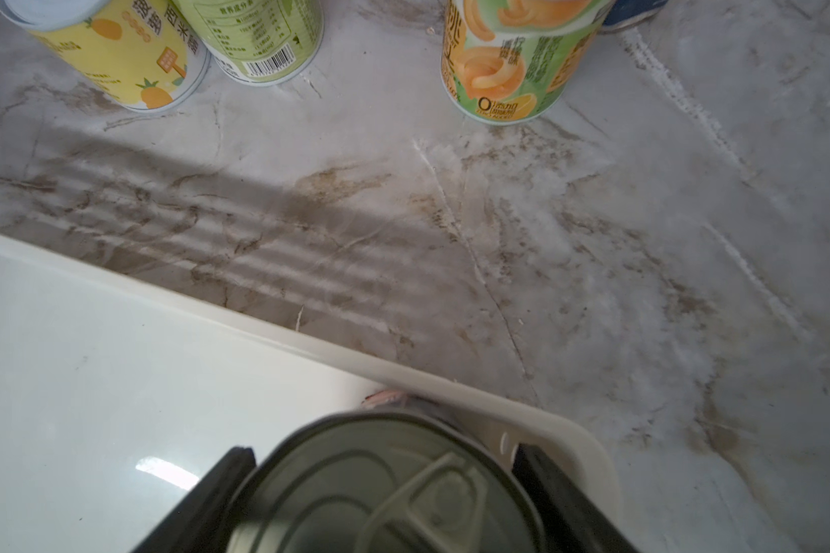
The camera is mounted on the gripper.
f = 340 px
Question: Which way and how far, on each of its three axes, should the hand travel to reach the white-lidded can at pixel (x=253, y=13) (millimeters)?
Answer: left by 67 / up by 119 / forward by 140

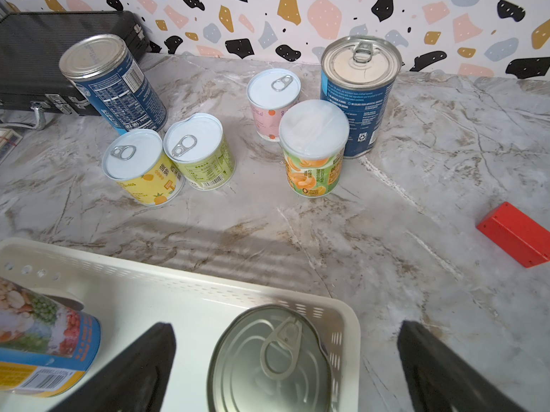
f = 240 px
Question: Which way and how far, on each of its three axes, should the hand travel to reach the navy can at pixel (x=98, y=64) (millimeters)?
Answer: left by 245 / up by 94 / forward by 278

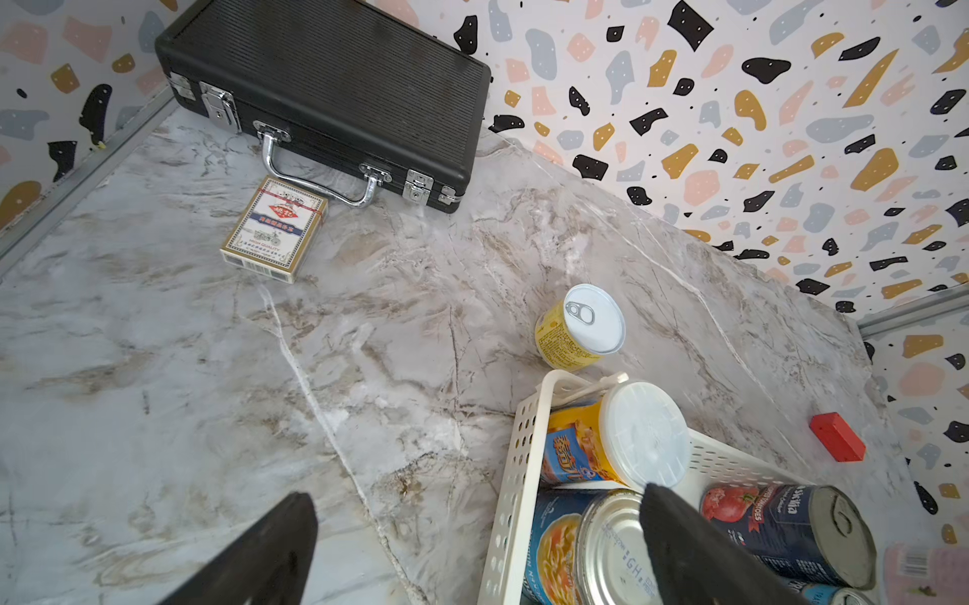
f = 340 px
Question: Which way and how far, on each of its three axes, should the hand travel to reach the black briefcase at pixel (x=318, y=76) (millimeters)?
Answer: left by 162 / up by 134 / forward by 346

